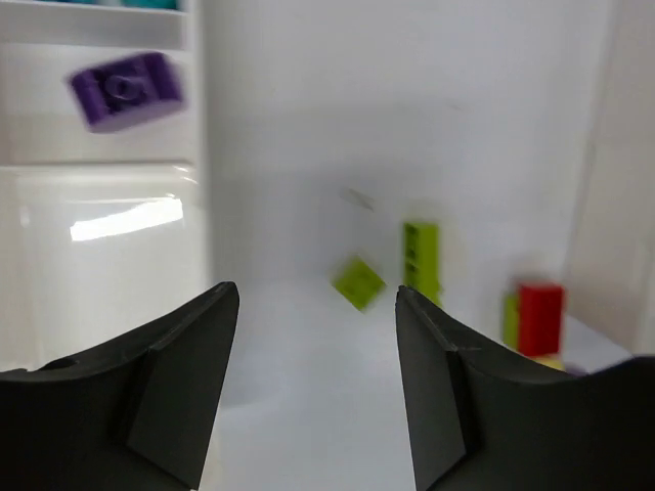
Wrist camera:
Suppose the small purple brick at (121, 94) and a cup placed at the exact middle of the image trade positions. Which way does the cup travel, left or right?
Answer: left
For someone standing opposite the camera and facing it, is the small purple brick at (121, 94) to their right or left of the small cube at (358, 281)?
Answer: right
